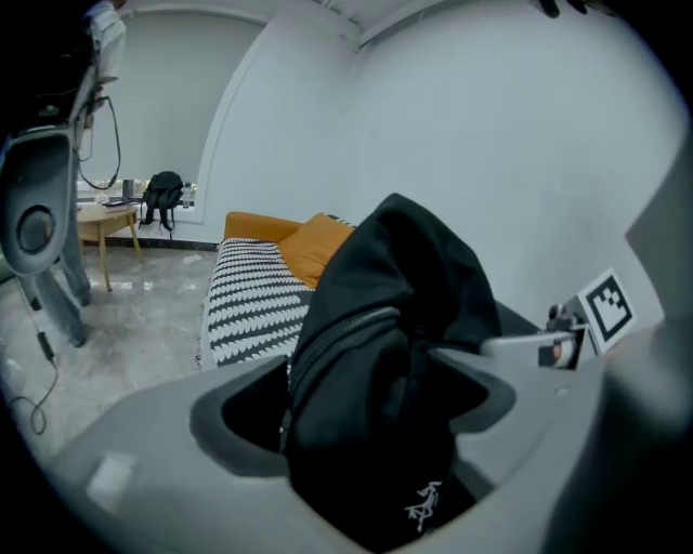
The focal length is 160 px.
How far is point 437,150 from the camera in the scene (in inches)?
20.89

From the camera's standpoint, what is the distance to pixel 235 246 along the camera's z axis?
2.419ft

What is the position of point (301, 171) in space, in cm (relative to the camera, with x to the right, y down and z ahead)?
(-45.6, -95.7, 132.6)

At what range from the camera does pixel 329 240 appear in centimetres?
72.6

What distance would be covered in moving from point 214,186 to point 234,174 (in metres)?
0.193

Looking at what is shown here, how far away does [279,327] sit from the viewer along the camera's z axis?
395 mm

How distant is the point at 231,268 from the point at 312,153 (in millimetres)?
1324

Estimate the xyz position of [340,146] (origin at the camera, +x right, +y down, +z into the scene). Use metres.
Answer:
(-0.080, -0.977, 1.052)

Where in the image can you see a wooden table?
(109, 218)

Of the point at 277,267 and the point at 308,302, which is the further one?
the point at 277,267

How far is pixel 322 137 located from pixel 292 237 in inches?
44.33

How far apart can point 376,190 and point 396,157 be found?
7.83 inches

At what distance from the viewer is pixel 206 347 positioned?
0.910 feet

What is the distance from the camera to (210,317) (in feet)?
1.124

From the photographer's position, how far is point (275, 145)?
1108mm

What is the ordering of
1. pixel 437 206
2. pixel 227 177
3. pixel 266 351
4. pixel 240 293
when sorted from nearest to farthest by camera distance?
pixel 266 351
pixel 240 293
pixel 437 206
pixel 227 177

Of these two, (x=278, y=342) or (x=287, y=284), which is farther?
(x=287, y=284)

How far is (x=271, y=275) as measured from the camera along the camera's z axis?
0.602m
